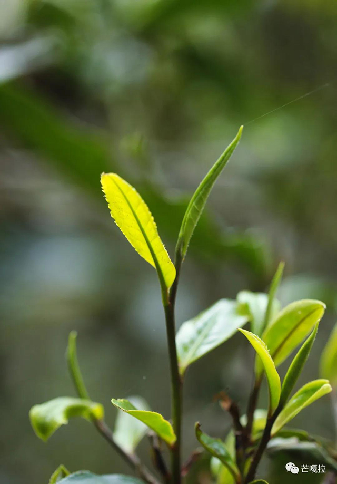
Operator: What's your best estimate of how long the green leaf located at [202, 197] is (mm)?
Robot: 35 millimeters
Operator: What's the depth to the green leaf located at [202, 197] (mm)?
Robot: 171 millimeters
